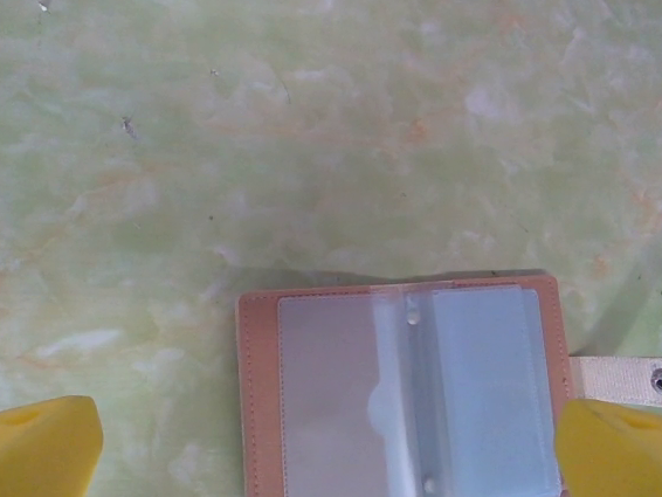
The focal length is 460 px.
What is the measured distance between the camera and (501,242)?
232mm

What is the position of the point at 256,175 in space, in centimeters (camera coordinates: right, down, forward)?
(-3.3, -3.2, 20.3)

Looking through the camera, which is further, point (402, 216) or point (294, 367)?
point (402, 216)

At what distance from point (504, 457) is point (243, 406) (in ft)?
0.392

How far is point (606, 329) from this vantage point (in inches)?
9.52

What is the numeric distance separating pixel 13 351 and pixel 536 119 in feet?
0.878

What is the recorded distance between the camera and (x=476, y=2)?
252mm

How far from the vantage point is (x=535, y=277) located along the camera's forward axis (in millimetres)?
231

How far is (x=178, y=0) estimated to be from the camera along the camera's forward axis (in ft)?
0.675

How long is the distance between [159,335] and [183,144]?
0.081 meters

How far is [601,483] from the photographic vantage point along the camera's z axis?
0.080 m

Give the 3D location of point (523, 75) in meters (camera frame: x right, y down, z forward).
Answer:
(0.106, -0.095, 0.253)

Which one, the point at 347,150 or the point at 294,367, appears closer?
the point at 294,367

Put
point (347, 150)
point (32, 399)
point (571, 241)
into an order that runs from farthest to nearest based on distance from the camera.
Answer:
point (571, 241), point (347, 150), point (32, 399)

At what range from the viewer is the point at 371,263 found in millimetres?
212

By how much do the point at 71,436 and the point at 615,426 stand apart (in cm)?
9.5

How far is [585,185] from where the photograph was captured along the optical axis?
9.95 inches
